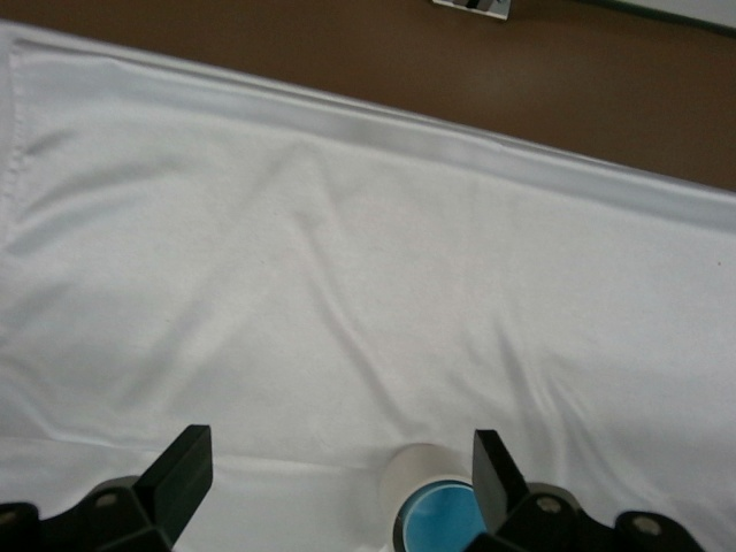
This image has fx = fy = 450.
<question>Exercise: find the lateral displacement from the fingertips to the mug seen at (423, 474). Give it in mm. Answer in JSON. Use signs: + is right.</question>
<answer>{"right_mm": 53}</answer>
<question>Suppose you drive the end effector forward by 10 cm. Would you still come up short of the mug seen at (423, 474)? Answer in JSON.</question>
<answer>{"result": true}</answer>
